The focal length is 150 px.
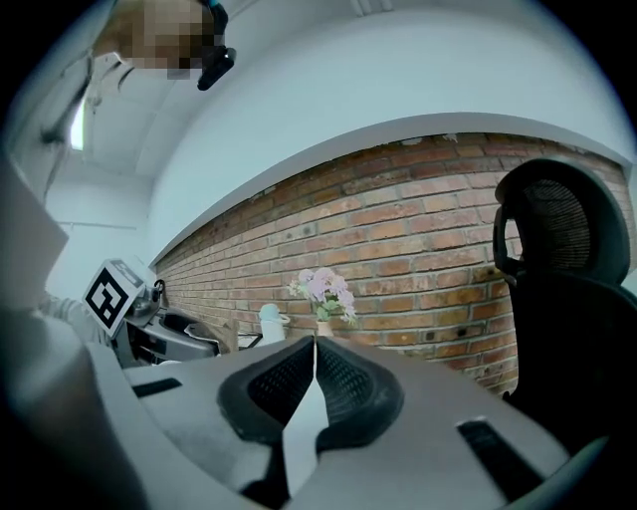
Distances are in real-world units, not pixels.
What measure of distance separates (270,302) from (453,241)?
0.721 m

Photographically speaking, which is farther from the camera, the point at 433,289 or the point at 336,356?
the point at 433,289

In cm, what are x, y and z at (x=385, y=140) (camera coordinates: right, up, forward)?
(21.4, 37.6, 38.2)

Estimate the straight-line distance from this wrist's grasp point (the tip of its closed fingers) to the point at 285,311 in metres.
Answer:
0.544

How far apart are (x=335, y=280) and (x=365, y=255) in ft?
0.482

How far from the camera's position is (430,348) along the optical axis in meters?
0.376

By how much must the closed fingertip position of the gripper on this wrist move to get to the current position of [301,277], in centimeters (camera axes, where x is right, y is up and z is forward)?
(-4.3, 0.1, 32.6)

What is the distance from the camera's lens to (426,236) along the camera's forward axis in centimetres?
39.3

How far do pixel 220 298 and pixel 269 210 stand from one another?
24.70 inches

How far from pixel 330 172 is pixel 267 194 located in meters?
0.312

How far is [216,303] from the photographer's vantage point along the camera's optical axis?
0.850 meters

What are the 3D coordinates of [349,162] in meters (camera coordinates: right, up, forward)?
(0.115, 0.349, 0.484)

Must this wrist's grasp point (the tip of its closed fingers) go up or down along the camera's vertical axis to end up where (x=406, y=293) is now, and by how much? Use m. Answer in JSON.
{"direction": "down", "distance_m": 0.051}

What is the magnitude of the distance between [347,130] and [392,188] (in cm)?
22.3

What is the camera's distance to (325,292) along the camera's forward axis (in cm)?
37.5

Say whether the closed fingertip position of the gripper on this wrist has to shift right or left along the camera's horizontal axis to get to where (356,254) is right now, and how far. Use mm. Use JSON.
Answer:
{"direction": "right", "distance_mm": 134}

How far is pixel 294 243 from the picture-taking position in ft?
1.919

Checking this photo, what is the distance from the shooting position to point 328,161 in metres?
0.516

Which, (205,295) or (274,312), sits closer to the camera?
(274,312)

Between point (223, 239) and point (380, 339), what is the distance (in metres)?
0.922

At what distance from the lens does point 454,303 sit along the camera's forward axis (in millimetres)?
353

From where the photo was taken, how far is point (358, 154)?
1.538ft

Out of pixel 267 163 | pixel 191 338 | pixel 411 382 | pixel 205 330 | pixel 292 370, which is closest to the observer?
pixel 411 382

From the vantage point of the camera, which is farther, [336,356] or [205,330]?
[205,330]

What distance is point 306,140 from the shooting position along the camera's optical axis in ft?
1.310

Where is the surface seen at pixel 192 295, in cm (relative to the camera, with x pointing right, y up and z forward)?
(-105.1, -30.0, 103.1)

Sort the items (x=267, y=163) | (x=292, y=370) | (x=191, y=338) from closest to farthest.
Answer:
(x=292, y=370) < (x=191, y=338) < (x=267, y=163)
